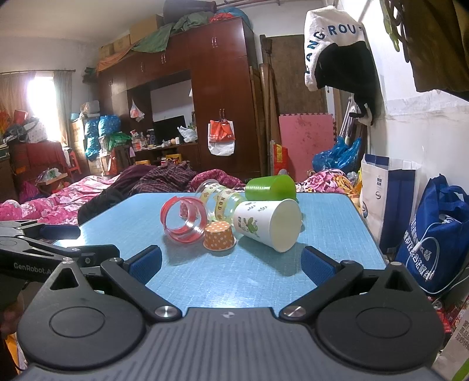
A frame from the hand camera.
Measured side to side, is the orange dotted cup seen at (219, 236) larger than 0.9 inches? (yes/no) yes
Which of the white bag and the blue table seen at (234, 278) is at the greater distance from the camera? the white bag
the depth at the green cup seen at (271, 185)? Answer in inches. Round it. 15 inches
